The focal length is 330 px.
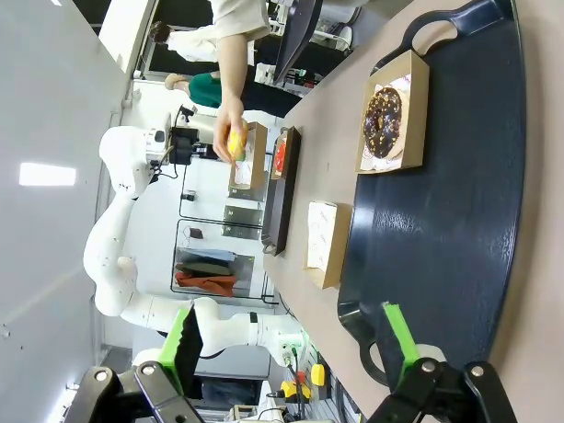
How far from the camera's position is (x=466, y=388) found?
0.081 metres

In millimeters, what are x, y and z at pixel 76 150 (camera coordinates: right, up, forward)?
(-1921, 584, 2692)

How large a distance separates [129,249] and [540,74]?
14.092ft

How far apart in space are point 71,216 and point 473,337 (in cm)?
336.4

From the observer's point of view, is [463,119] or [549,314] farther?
[463,119]

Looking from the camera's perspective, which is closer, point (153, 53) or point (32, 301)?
point (32, 301)

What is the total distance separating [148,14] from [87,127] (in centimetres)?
184.1

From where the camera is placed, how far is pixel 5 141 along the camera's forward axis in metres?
1.584

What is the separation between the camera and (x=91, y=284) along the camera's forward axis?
3.429m

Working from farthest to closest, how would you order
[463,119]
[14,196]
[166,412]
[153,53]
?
[153,53], [14,196], [463,119], [166,412]

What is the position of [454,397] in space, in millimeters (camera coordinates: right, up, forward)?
(53, -57, 81)

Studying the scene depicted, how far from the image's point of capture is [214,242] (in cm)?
415.5

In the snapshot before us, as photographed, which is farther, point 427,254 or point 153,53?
point 153,53

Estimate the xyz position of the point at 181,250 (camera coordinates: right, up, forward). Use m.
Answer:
(-1.261, -0.487, 4.053)

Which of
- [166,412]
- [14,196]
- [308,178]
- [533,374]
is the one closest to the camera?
[166,412]

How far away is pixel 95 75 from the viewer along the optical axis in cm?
271.6

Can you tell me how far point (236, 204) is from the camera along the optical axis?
418.3 centimetres

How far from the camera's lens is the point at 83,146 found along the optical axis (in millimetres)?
2826

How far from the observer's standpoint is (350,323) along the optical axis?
431 mm

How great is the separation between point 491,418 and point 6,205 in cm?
251.2

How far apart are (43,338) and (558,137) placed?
3327mm

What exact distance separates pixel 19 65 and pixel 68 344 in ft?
8.777

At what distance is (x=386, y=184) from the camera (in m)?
0.429
